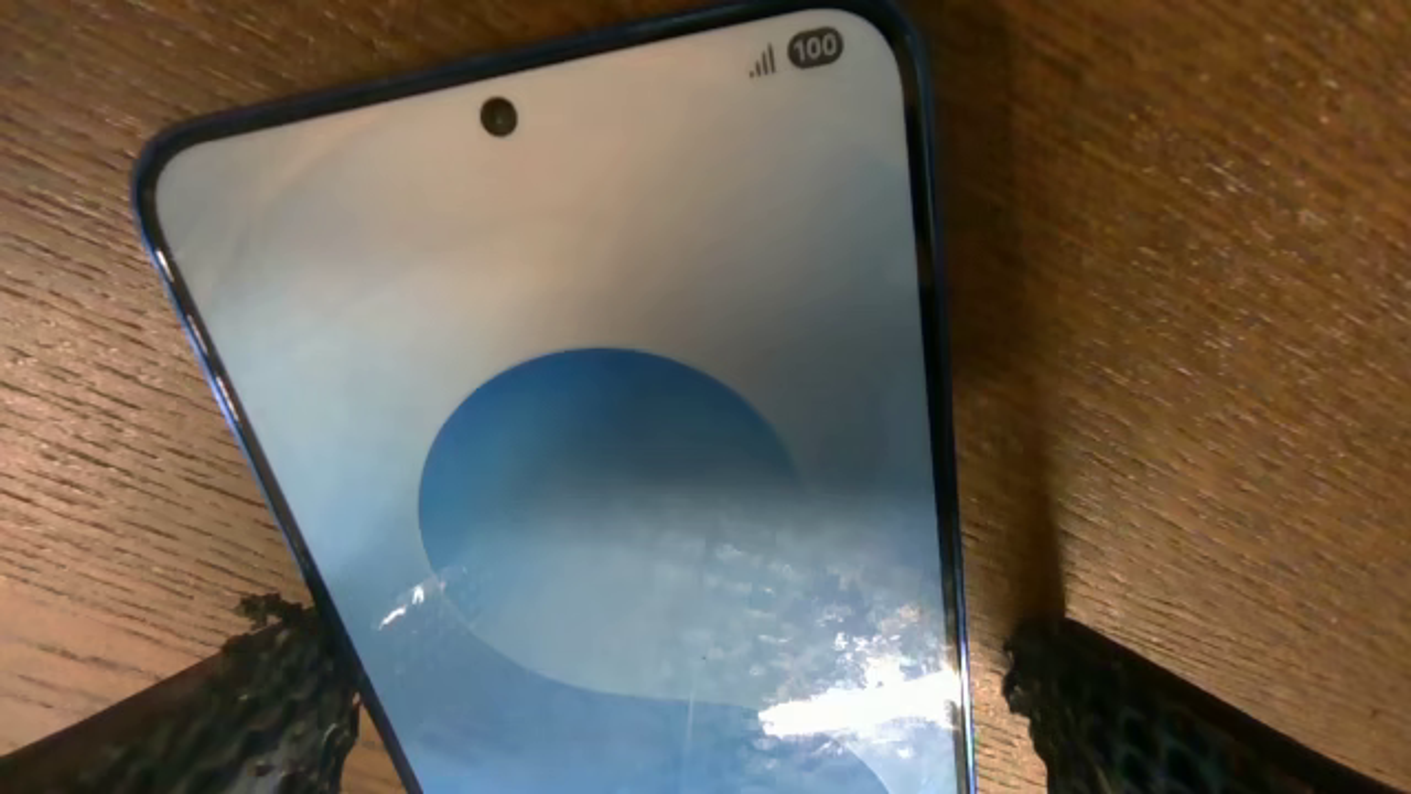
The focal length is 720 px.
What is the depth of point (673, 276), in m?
0.079
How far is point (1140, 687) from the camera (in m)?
0.077
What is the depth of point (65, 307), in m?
0.081
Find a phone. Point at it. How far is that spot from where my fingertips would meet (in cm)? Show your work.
Where the fingertips would meet: at (700, 652), depth: about 9.5 cm
Phone: at (552, 267), depth: about 7.8 cm
Forward = object depth - fingertip depth = 7.8 - 9.5 = -1.7 cm
Right of the fingertips: about -1.6 cm
Down from the fingertips: about -4.8 cm
Straight-line distance = sqrt(forward^2 + right^2 + down^2) = sqrt((-1.7)^2 + (-1.6)^2 + (-4.8)^2) = 5.3 cm
